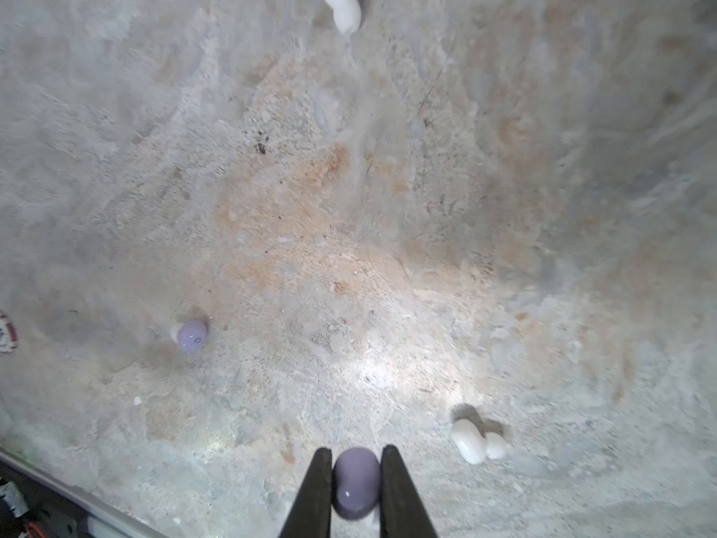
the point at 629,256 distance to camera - 13.5 cm
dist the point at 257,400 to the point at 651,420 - 21.7 cm
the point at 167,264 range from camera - 20.6 cm
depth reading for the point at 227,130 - 17.6 cm
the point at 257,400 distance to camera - 20.5 cm
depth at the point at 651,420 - 14.2 cm
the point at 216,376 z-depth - 21.2 cm
